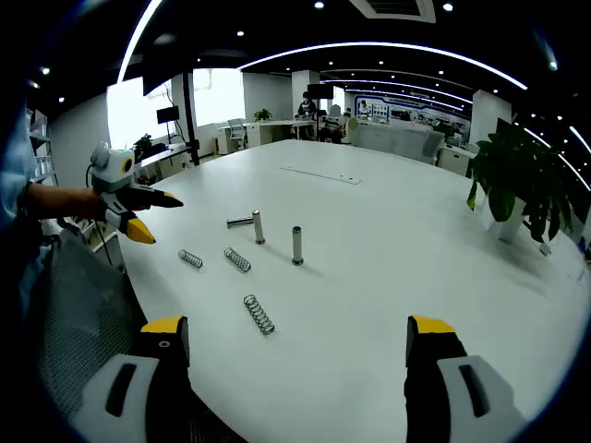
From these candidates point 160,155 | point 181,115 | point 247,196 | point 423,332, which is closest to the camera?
point 423,332

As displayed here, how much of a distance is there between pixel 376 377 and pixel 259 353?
12.0 cm

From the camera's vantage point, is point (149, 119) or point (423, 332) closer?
point (423, 332)

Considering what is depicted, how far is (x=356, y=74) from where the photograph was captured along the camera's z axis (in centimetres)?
465.5

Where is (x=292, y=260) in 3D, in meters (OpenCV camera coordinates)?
(-0.010, 0.047, 0.283)

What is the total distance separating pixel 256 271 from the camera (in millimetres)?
266

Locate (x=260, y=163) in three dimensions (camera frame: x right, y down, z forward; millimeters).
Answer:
(-154, -262, 746)

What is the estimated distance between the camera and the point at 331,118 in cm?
373.2

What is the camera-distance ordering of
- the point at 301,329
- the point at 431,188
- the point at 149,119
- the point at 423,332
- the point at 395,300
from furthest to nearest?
the point at 149,119, the point at 431,188, the point at 395,300, the point at 301,329, the point at 423,332

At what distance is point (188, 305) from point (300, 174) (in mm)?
504

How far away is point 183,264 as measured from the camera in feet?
0.900

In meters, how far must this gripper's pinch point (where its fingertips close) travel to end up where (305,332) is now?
0.080

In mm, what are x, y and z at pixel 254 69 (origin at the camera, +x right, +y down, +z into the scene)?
(-1270, -4530, 4070)

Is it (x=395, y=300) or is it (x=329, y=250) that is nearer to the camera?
(x=395, y=300)

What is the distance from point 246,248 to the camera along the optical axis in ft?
1.013

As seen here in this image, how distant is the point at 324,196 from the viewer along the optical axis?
0.467 meters

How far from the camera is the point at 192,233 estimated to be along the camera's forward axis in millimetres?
349

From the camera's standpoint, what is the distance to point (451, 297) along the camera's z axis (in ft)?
0.657

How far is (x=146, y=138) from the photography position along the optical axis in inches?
81.92

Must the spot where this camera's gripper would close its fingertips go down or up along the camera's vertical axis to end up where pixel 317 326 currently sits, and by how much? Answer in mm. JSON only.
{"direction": "down", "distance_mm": 45}

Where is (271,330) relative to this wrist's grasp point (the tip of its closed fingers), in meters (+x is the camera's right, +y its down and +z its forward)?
(-0.034, 0.047, 0.060)

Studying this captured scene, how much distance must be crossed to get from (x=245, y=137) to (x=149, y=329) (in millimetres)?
4402

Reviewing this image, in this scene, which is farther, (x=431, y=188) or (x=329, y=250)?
(x=431, y=188)

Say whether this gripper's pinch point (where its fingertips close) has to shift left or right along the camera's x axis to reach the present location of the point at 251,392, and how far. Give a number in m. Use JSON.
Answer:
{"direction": "left", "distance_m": 0.048}

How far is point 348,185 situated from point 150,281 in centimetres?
52.2

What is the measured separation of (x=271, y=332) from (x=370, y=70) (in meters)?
5.970

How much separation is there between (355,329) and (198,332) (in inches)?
7.02
